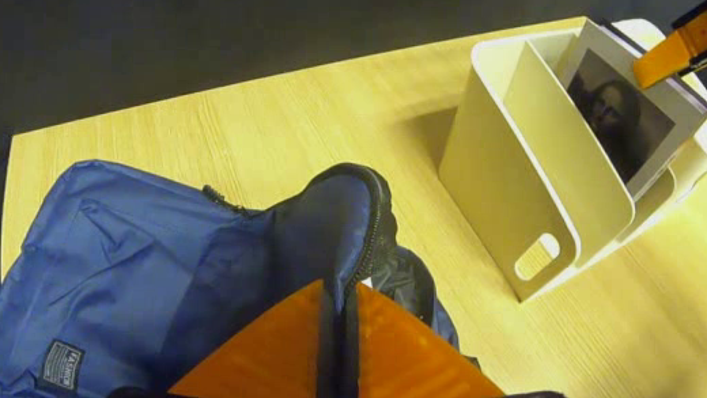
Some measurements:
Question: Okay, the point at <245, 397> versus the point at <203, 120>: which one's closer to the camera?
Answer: the point at <245, 397>

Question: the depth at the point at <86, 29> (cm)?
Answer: approximately 38.5 centimeters

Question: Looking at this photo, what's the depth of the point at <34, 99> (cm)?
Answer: approximately 44.1 centimeters

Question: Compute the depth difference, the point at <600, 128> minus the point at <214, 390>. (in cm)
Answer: approximately 31.9 centimeters

